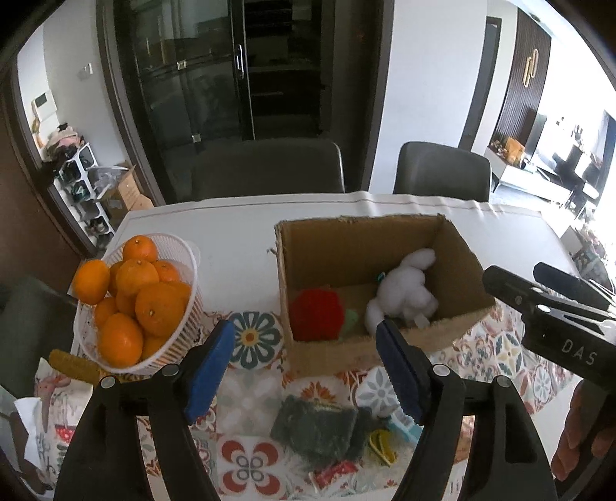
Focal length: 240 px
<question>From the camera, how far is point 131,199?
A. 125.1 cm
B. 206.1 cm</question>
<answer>A.</answer>
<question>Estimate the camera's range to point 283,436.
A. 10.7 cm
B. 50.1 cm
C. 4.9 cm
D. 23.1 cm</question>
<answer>D.</answer>
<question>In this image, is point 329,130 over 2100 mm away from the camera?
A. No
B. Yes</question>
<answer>A.</answer>
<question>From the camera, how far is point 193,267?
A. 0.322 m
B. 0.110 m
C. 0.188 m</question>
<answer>A.</answer>
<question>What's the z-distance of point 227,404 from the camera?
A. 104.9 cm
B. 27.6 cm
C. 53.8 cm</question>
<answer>B.</answer>
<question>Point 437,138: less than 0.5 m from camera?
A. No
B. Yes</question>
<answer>A.</answer>
